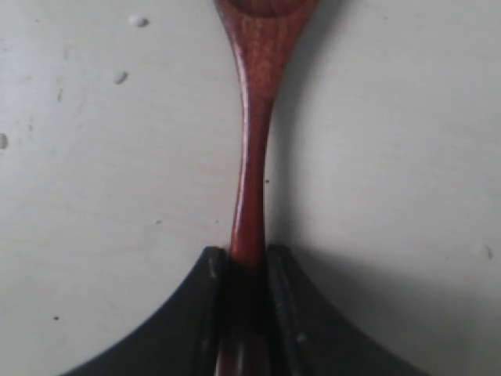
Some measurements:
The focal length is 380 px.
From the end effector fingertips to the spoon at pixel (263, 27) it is 73 millimetres.
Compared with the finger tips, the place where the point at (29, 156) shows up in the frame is higher.
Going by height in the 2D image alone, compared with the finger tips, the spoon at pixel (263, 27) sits higher.
